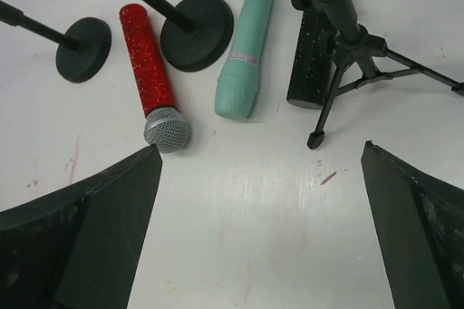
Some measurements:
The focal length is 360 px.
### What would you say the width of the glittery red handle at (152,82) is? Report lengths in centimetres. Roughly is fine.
4

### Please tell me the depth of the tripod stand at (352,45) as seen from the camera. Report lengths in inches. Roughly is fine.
11

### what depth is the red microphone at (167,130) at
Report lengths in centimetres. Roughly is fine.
40

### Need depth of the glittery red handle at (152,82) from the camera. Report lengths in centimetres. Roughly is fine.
44

